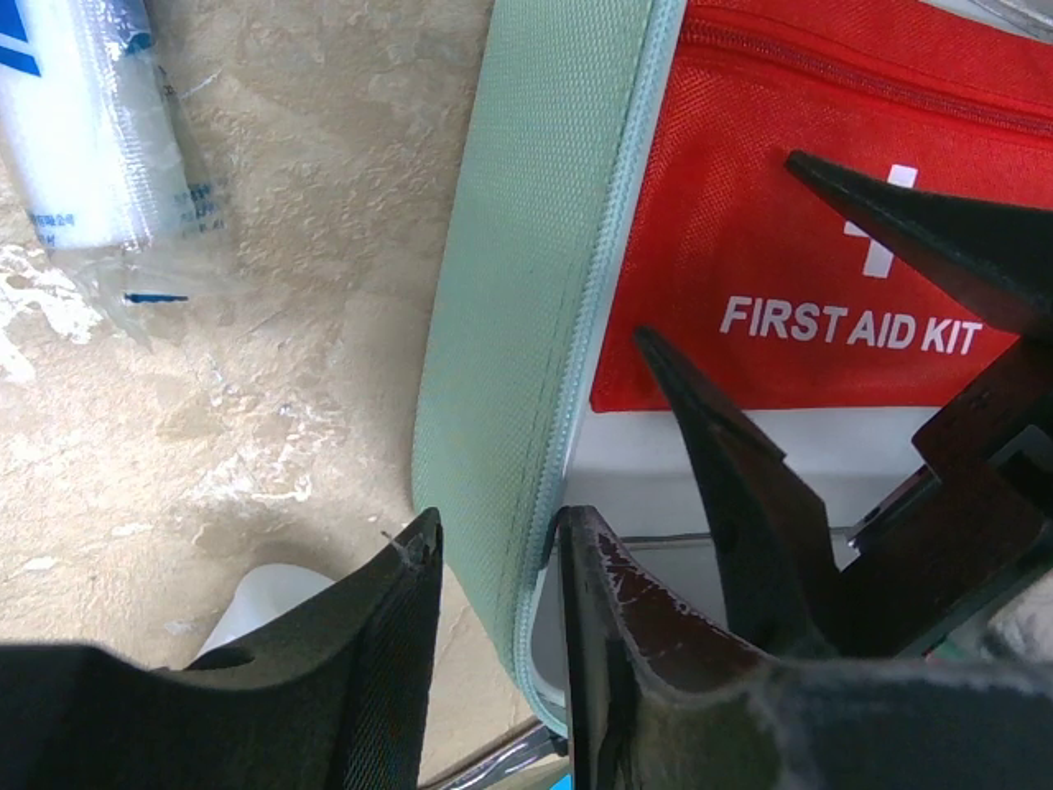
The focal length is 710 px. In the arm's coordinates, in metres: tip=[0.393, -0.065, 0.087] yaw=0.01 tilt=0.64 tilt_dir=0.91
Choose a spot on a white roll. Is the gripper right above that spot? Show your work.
White roll: at (61, 58)
Going straight down, the gripper lands at: (513, 521)
Offset right in the picture ≈ -0.069 m
Offset up in the picture ≈ 0.089 m
Picture right, in the arm's axes = (cos(yaw), sin(yaw)) = (cos(0.01), sin(0.01)) = (1.000, 0.010)
Picture up, in the arm's axes = (-sin(yaw), cos(yaw)) = (-0.010, 1.000)
Move = offset right · picture right + offset up · picture up = -0.069 · (1.000, 0.010) + 0.089 · (-0.010, 1.000) = (-0.070, 0.088) m
Goal = tip + move = (0.393, -0.065) + (-0.070, 0.088) = (0.323, 0.023) m
Length of the move = √((-0.070)² + 0.088²) = 0.112 m
Lined up (within 0.02 m)? 0.112 ≥ 0.02, so no
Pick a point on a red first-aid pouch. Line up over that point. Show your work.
Red first-aid pouch: at (958, 107)
Going straight down, the gripper lands at: (513, 521)
Offset right in the picture ≈ 0.175 m
Offset up in the picture ≈ 0.087 m
Picture right, in the arm's axes = (cos(yaw), sin(yaw)) = (cos(0.01), sin(0.01)) = (1.000, 0.010)
Picture up, in the arm's axes = (-sin(yaw), cos(yaw)) = (-0.010, 1.000)
Move = offset right · picture right + offset up · picture up = 0.175 · (1.000, 0.010) + 0.087 · (-0.010, 1.000) = (0.174, 0.089) m
Goal = tip + move = (0.393, -0.065) + (0.174, 0.089) = (0.567, 0.024) m
Length of the move = √(0.174² + 0.089²) = 0.195 m
Lined up before moving (within 0.02 m)? 0.195 ≥ 0.02, so no
